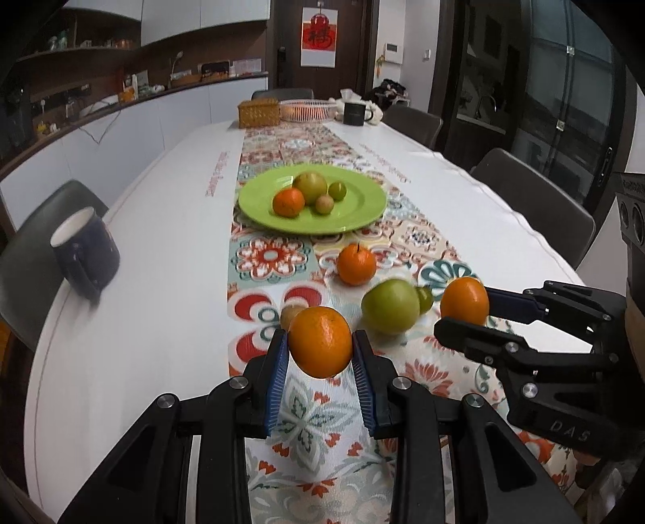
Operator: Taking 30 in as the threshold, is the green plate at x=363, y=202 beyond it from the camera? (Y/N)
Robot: N
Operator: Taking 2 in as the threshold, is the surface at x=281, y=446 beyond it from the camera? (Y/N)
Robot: Y
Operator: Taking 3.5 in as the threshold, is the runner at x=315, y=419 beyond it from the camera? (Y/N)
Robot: Y
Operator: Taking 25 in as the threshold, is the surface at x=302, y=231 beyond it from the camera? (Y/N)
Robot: N
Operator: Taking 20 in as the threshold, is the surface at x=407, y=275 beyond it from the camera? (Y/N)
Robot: N
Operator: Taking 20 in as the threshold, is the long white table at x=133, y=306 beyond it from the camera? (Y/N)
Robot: N
